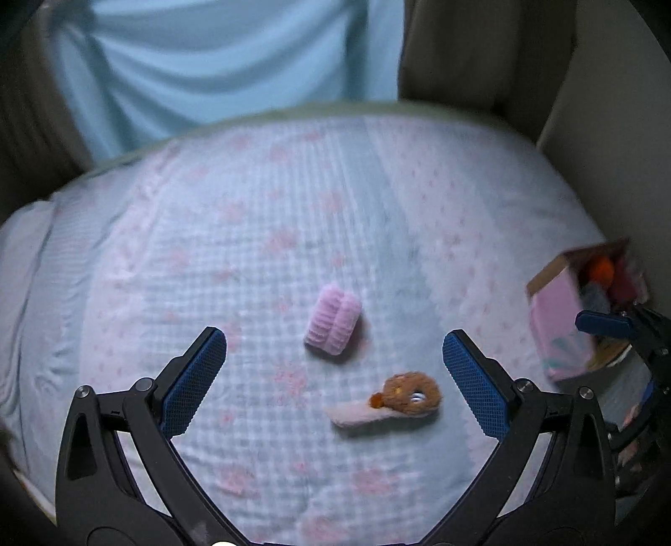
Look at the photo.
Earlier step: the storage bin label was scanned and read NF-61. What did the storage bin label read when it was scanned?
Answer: NF-61
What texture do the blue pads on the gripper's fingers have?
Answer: A fine grid of small bumps
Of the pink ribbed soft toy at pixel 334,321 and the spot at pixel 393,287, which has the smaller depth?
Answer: The pink ribbed soft toy at pixel 334,321.
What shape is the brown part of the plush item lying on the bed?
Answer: It is a ring with a hole in the middle, like a doughnut.
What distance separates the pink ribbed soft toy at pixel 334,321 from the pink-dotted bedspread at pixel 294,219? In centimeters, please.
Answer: Approx. 19 centimetres.
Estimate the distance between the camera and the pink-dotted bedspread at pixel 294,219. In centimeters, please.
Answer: Approx. 40 centimetres.
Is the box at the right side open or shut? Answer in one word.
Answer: Open
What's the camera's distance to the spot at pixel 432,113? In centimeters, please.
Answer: Approx. 59 centimetres.
